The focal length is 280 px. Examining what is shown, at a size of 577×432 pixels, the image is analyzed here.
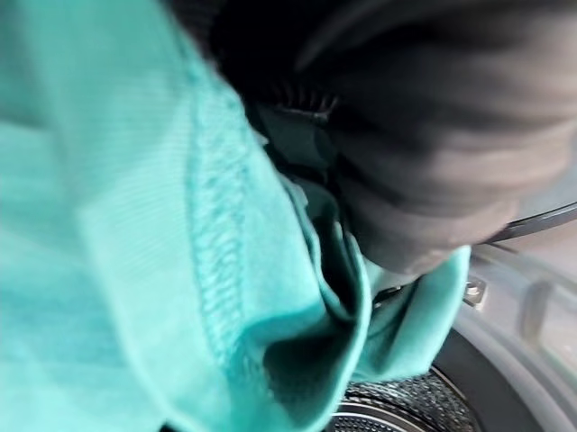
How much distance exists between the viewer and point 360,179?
70 millimetres

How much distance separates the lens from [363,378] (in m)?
0.09

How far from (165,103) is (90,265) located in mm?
35

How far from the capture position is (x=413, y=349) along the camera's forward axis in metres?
0.09

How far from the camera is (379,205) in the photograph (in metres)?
0.07

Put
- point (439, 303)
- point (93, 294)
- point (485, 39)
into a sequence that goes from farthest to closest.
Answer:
point (439, 303) → point (93, 294) → point (485, 39)

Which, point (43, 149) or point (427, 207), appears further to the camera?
point (427, 207)

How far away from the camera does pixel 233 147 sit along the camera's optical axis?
6.2 cm

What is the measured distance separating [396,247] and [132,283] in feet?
0.21

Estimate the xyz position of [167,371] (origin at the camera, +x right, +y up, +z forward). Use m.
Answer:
(-0.029, -0.032, 0.066)

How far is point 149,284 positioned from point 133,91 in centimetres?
3.8

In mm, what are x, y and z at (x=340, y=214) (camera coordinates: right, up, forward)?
(13, 5, 79)

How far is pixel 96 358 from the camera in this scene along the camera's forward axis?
5.9 centimetres

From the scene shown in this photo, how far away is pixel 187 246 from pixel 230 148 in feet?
0.08

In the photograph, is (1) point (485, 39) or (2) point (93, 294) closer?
(1) point (485, 39)

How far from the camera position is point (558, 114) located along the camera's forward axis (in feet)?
0.15

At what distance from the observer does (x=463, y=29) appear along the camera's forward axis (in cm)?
3.6

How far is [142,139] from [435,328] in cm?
9.1

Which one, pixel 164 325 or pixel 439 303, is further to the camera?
pixel 439 303

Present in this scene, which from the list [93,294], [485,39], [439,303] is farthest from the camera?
[439,303]

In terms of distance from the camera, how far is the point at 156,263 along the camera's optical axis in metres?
0.06

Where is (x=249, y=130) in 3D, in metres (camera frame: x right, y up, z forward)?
(-0.010, 0.023, 0.064)
